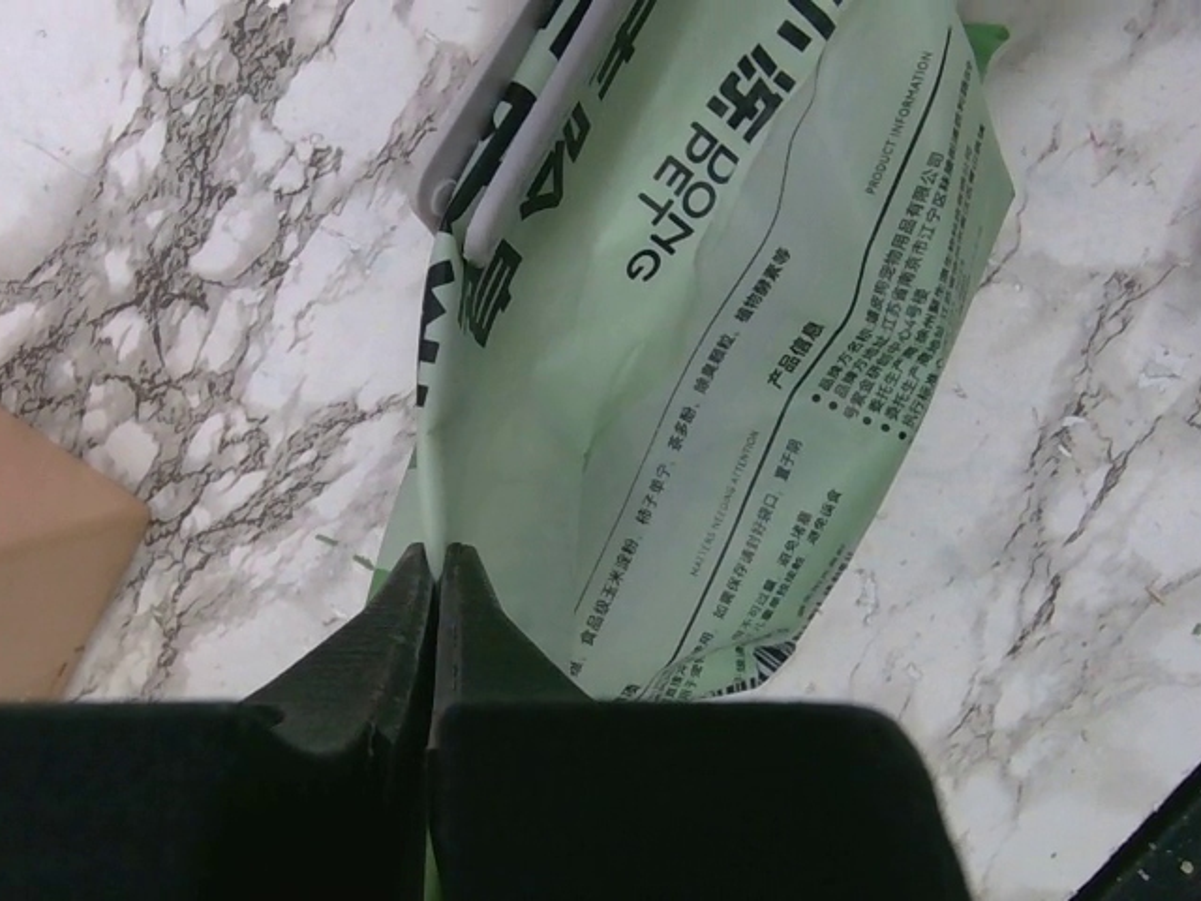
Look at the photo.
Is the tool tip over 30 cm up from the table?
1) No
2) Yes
1
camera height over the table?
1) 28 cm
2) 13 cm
1
